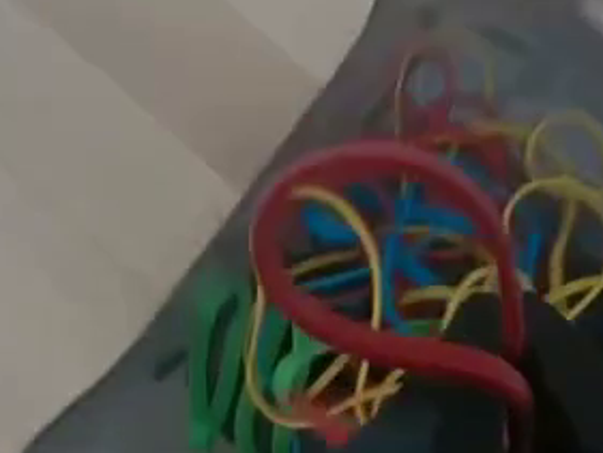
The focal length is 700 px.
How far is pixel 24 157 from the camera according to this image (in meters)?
0.265

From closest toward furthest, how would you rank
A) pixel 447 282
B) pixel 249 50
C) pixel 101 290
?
1. pixel 447 282
2. pixel 249 50
3. pixel 101 290

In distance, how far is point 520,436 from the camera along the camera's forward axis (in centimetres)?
8.2

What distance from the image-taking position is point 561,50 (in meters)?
0.215

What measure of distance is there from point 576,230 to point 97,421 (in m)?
0.185

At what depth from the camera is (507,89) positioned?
219mm

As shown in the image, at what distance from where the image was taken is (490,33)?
0.219 metres

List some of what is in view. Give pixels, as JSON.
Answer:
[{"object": "red band", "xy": [365, 262]}]

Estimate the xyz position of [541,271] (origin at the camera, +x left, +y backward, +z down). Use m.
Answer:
(-0.076, -0.211, 0.014)

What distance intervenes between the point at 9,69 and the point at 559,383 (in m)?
0.240

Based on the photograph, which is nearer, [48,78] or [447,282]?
[447,282]

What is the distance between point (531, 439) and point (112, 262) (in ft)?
0.673

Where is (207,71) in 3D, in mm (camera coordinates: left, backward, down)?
(31, -245, -53)

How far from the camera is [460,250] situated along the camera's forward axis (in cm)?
21.1

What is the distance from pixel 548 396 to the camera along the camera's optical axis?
73 mm

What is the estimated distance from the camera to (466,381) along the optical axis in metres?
0.070

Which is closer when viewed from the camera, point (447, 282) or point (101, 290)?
point (447, 282)

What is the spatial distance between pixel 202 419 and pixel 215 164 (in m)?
0.087
